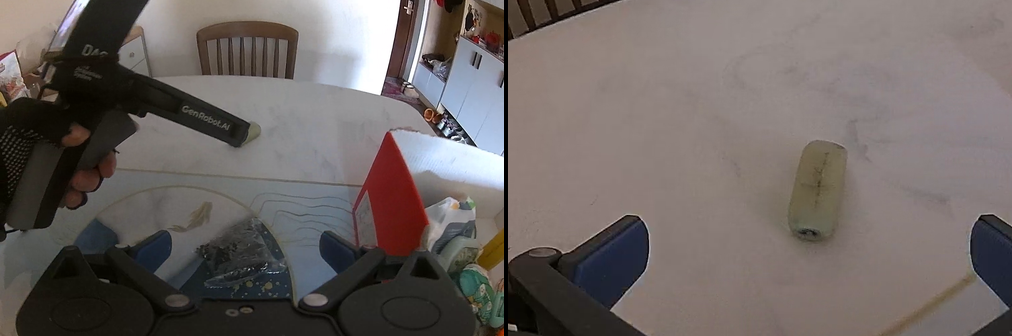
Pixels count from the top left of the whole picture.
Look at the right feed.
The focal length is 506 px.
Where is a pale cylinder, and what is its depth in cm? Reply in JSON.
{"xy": [818, 191], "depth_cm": 23.0}
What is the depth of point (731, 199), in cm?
24.5
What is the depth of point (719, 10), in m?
0.359
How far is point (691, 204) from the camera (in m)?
0.242
